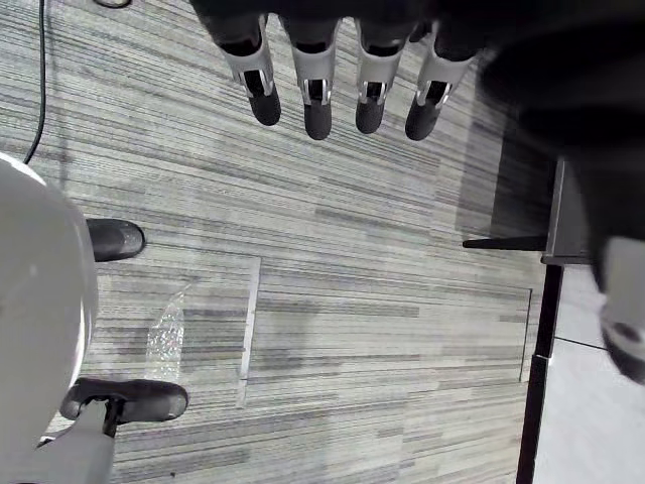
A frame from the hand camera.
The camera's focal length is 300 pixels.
Comparing the spot at (603, 388) and the spot at (523, 455), the smaller distance from the camera belongs to the spot at (603, 388).
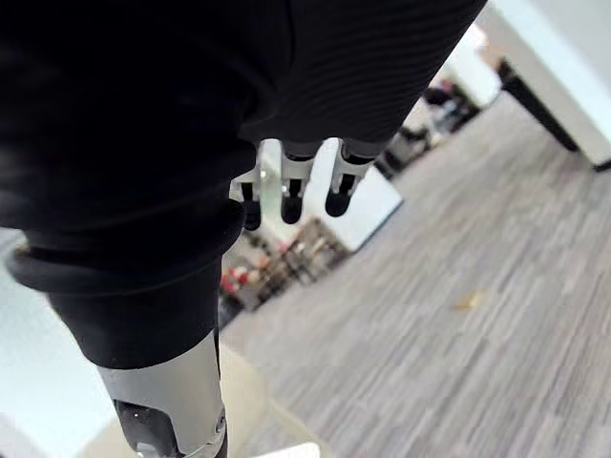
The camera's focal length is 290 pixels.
Comparing the spot at (501, 334) and the spot at (241, 207), the smaller distance from the camera belongs to the spot at (241, 207).
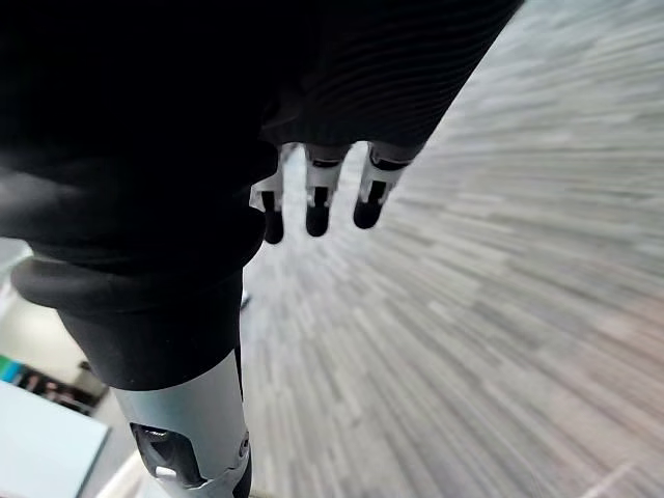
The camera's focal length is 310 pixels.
Comparing the spot at (419, 378) and the spot at (394, 99), the smaller distance from the camera belongs to the spot at (394, 99).
